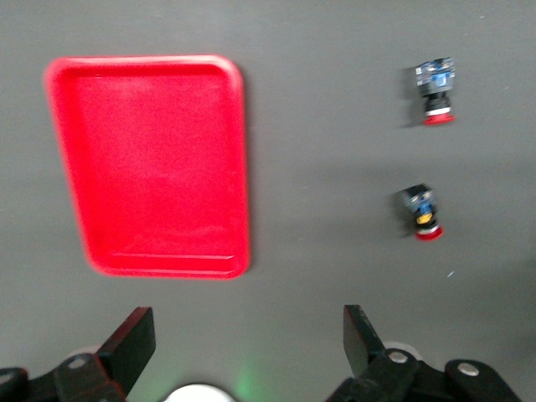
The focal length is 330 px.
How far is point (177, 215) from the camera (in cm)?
51.9
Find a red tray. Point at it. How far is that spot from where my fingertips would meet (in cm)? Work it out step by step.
Where the fingertips would meet: pixel (250, 327), depth ~ 16.4 cm
Red tray: pixel (149, 126), depth ~ 47.1 cm
Forward = object depth - fingertip depth = 47.1 - 16.4 = 30.7 cm
Right of the fingertips ~ -16.6 cm
Down from the fingertips ~ -17.7 cm
Distance = sqrt(forward**2 + right**2 + down**2) = sqrt(30.7**2 + (-16.6)**2 + (-17.7)**2) = 39.1 cm
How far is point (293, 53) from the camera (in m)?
0.426
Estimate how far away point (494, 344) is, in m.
0.565
